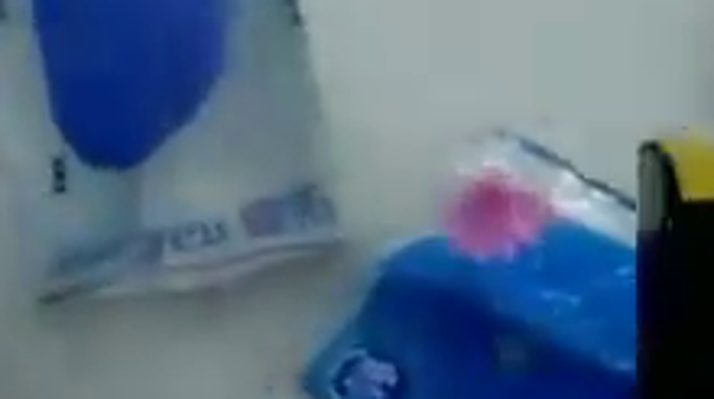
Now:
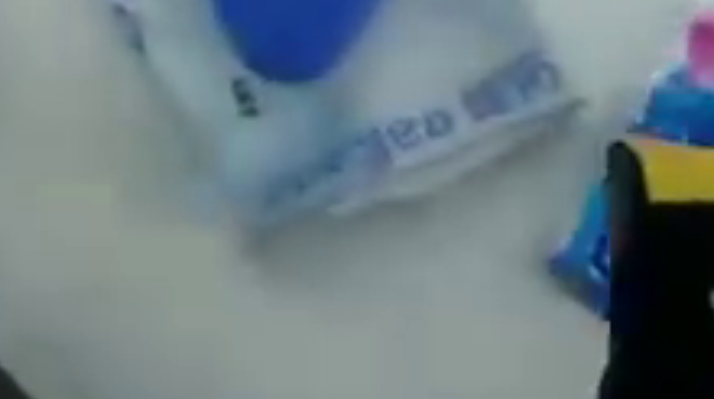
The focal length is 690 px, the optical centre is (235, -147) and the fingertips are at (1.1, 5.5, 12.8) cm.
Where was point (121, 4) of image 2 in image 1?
out of view
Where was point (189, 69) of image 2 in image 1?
[20, 140]
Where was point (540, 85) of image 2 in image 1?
[315, 216]
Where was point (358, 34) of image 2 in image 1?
[165, 137]
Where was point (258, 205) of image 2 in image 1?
[46, 273]
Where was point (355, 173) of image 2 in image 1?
[130, 263]
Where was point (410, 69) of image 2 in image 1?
[203, 179]
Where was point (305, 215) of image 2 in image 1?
[80, 291]
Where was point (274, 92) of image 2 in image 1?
[84, 175]
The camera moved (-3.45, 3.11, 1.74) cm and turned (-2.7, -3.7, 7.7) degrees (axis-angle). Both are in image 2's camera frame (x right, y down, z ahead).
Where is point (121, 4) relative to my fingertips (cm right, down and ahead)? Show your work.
Same point in image 1: out of view, so can't triangulate
Depth by eye ≈ 23.8 cm
Right of the camera ≈ -4.0 cm
Down from the camera ≈ 5.4 cm
Offset = (right, down, depth) - fingertips = (-4.0, 5.4, 23.8) - (1.1, 5.5, 12.8) = (-5.1, -0.1, 11.0) cm
Is that point where the fingertips would close? no
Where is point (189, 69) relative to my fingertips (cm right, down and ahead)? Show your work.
Same point in image 1: (20, 140)
Lens distortion: too large to triangulate
Depth by eye ≈ 21.6 cm
Right of the camera ≈ -1.5 cm
Down from the camera ≈ 7.0 cm
Offset = (right, down, depth) - fingertips = (-1.5, 7.0, 21.6) - (1.1, 5.5, 12.8) = (-2.6, 1.5, 8.8) cm
Is that point where the fingertips would close? no
